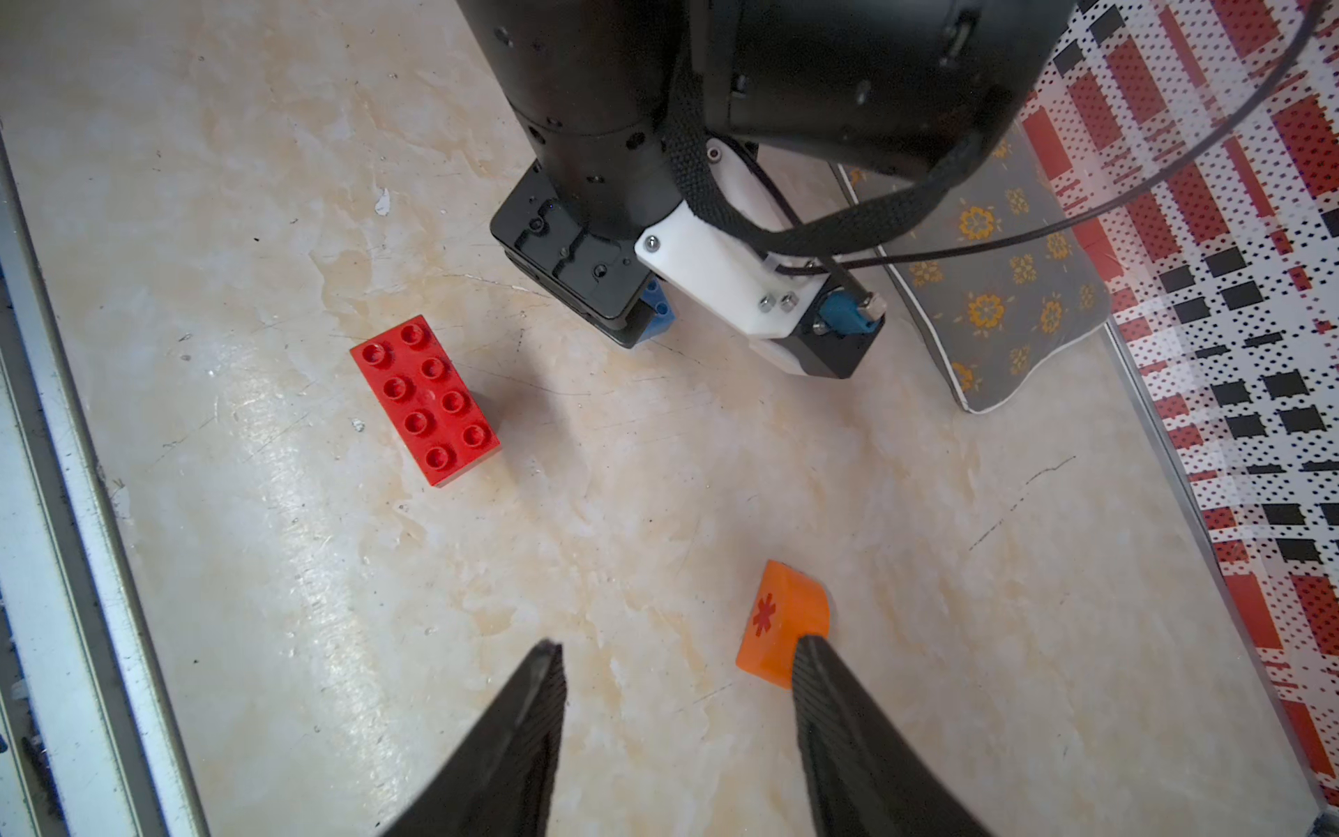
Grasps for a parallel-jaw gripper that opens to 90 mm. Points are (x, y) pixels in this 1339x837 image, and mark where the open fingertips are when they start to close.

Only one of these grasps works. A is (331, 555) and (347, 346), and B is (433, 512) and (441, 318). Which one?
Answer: B

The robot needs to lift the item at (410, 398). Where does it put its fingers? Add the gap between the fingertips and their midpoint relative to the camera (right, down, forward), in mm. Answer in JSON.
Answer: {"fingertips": [[383, 444], [490, 382]], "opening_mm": 54, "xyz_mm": [-113, 0, 226]}

